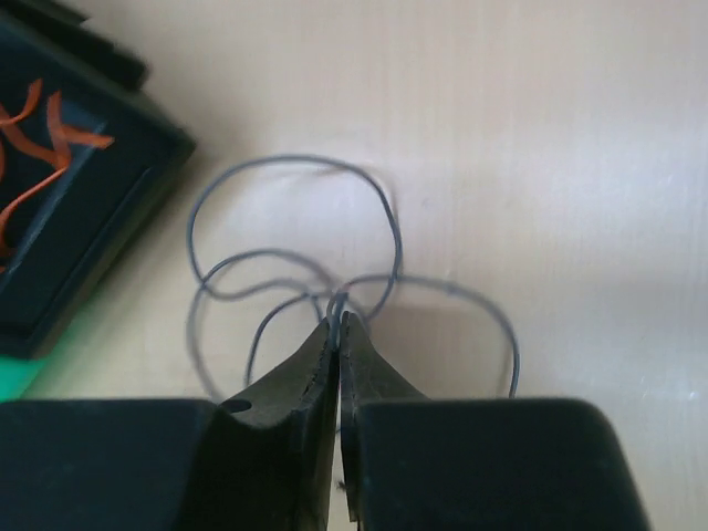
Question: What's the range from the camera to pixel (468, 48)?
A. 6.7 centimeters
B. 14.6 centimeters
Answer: B.

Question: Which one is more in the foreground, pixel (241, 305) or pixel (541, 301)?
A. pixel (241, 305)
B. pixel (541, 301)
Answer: B.

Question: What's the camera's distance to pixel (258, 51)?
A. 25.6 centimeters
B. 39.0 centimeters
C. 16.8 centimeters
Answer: C.

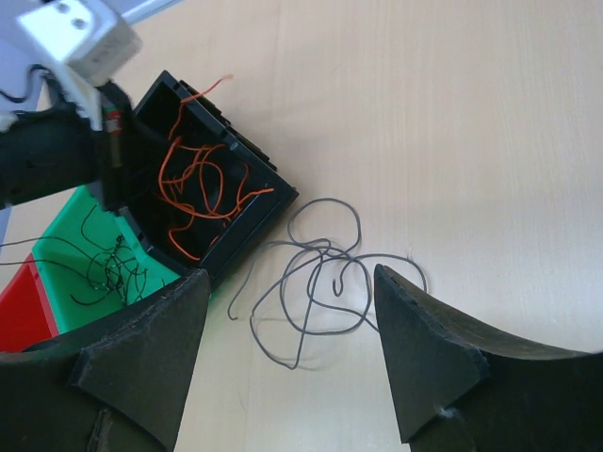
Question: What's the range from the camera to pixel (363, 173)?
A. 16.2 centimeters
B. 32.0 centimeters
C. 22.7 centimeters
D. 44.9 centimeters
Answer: B.

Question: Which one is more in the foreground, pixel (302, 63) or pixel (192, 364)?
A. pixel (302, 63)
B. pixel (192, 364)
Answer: B.

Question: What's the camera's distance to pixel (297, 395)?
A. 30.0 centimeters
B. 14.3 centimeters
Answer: A.

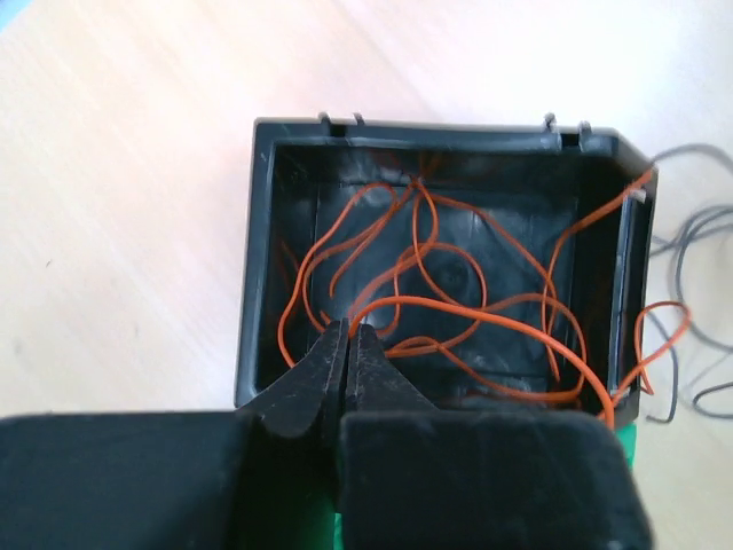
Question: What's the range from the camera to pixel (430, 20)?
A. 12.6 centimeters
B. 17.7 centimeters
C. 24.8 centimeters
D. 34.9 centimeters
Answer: C.

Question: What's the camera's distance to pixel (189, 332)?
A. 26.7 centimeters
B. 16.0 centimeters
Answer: A.

